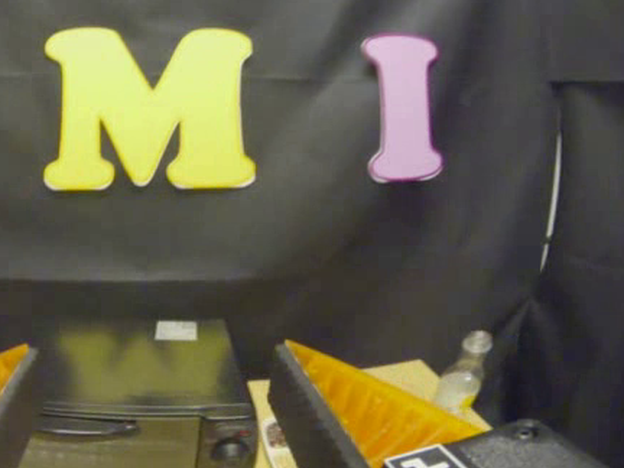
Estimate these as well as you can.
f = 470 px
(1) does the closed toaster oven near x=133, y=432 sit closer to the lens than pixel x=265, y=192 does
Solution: Yes.
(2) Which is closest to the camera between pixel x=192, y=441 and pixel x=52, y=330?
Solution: pixel x=192, y=441
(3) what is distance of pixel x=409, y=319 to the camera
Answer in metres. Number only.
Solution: 0.960
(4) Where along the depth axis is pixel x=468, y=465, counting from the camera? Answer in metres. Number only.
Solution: 0.082
